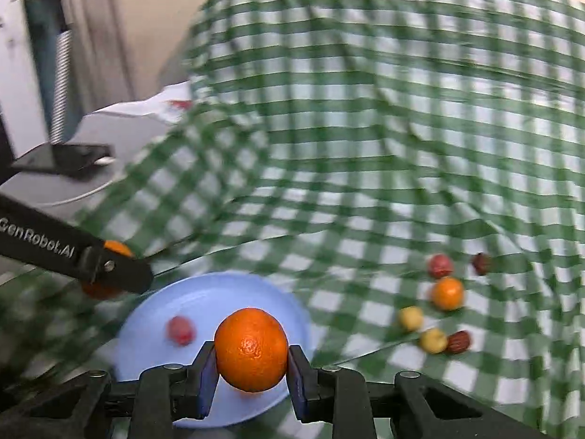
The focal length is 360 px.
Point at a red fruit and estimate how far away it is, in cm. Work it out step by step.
Pixel: (180, 329)
Opposite edges: (170, 319), (192, 341)
Size in the image = √((192 − 170)² + (341 − 319)²) = 31 px
Physical size ≈ 3.3 cm
Depth = focal length × physical size ÷ size in the image = 360 × 3.3 ÷ 31 = 38.3 cm
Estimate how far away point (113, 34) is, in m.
0.850
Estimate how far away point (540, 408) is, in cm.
23.2
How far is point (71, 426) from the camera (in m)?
0.062
